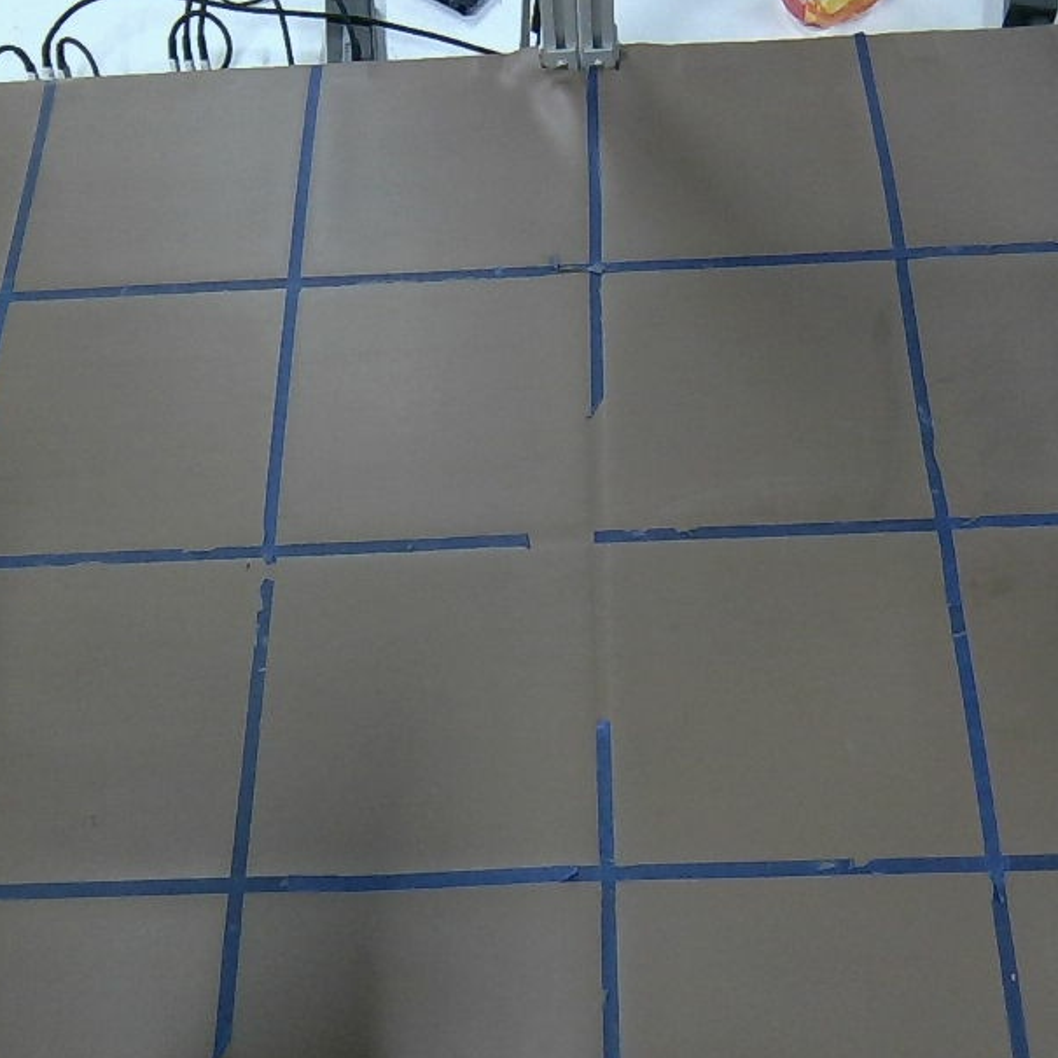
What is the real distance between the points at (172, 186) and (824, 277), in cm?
55.5
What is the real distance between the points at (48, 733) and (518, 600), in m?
0.337
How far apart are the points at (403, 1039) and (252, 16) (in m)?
0.990
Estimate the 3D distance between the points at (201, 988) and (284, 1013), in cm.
5.6
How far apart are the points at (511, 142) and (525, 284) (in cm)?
14.5
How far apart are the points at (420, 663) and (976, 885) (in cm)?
39.3
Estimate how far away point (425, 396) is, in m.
0.943
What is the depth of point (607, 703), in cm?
83.3
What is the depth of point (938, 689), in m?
0.825
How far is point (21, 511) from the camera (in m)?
0.918
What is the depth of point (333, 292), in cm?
98.9
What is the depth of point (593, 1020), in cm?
74.8
